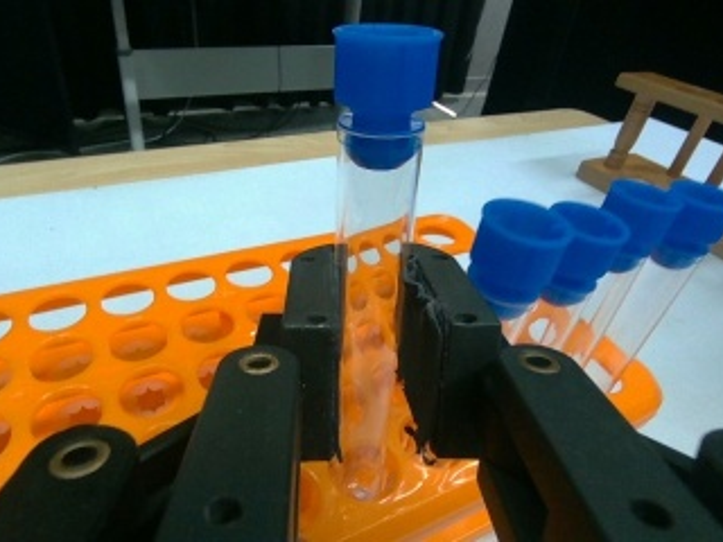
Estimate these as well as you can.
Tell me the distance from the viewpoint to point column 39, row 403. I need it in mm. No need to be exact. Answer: 130 millimeters
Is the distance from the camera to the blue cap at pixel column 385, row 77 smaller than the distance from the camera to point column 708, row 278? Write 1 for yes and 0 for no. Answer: 1
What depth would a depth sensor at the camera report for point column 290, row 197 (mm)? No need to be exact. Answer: 340 millimeters
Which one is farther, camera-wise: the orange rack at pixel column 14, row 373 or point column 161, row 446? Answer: The orange rack at pixel column 14, row 373
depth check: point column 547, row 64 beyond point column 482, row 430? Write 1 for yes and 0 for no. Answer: 1
